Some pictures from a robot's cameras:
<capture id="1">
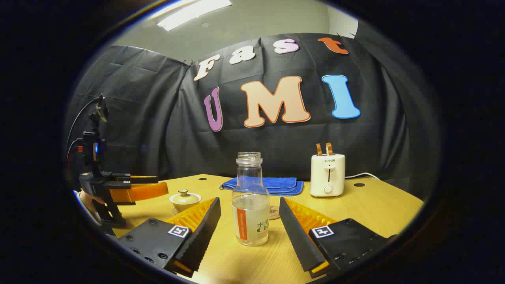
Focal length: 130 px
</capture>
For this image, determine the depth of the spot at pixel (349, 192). 35.3 cm.
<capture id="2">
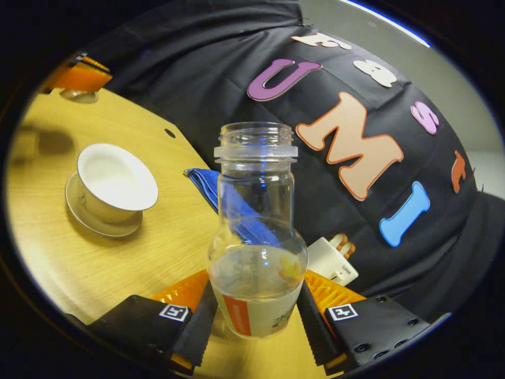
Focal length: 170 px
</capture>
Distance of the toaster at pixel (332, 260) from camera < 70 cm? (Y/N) Y.
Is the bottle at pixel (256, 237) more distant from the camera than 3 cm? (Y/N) Y.
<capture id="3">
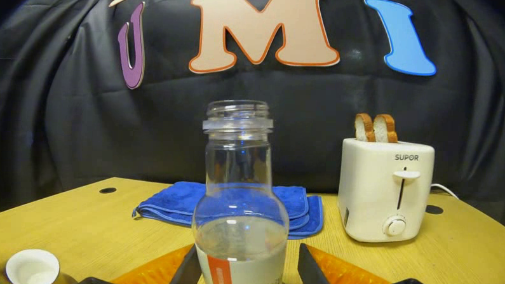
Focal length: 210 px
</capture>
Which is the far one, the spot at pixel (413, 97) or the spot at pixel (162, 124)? The spot at pixel (162, 124).
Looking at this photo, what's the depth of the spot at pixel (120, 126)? 58.5 cm.
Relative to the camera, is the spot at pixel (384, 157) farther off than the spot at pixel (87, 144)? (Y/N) N.
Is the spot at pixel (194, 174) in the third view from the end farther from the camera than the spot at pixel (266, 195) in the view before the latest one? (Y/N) Y.
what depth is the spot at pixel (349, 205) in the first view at 25.5 cm.
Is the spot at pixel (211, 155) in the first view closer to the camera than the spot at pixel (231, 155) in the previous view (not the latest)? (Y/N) N.
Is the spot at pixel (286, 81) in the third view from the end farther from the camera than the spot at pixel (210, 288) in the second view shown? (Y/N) Y.
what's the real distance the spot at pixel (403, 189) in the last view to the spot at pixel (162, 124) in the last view 58.8 cm.
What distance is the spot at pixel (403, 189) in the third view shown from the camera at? 20.7 cm.
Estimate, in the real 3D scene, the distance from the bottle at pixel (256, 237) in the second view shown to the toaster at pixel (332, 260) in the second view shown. 33.6 cm.
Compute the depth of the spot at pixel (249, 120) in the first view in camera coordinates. 71.8 cm.
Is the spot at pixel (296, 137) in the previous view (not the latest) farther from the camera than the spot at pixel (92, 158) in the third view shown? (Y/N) N.
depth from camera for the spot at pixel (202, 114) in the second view 64.7 cm.
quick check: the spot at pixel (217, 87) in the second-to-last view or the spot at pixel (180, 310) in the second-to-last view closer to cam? The spot at pixel (180, 310) in the second-to-last view.
